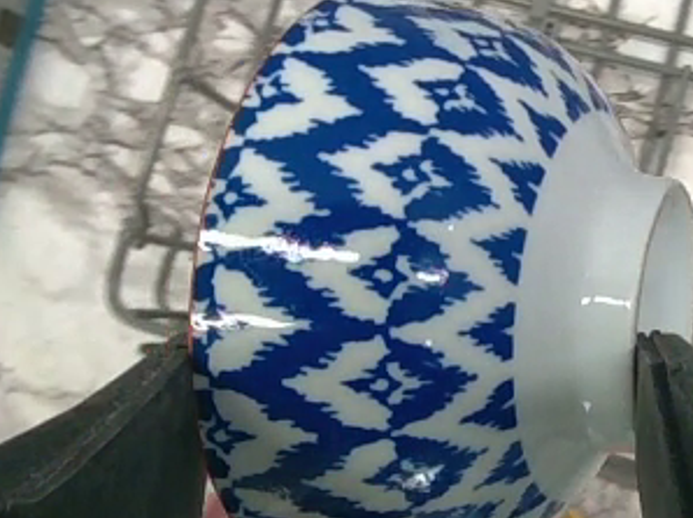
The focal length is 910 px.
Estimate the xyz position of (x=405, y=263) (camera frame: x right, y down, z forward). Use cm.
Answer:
(0.8, 0.1, 12.6)

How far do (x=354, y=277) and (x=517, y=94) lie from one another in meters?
0.041

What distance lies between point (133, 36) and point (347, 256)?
34.4 cm

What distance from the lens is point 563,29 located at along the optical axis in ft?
1.254

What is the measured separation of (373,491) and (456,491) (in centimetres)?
1.3

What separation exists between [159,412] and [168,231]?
30.9cm

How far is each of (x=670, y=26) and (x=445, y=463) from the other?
0.970 feet

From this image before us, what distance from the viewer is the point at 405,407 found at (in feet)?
0.421

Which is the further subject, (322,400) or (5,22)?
(5,22)

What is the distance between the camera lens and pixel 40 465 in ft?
0.324

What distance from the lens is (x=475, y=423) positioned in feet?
0.430

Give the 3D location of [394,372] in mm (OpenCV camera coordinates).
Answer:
(7, 16, 127)

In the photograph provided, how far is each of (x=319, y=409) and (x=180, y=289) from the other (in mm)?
301

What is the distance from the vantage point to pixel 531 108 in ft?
0.462

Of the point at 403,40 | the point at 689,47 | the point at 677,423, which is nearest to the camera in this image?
the point at 677,423

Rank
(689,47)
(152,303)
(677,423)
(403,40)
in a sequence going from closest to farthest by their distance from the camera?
(677,423), (403,40), (689,47), (152,303)

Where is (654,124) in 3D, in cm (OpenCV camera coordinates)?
(12.9, -5.6, 36.7)

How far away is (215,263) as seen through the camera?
0.130 meters

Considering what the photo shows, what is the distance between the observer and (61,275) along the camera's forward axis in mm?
439

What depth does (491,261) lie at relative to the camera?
0.128m

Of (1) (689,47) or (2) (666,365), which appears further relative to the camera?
(1) (689,47)

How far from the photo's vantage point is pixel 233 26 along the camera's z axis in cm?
42.6

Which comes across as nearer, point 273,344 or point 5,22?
point 273,344
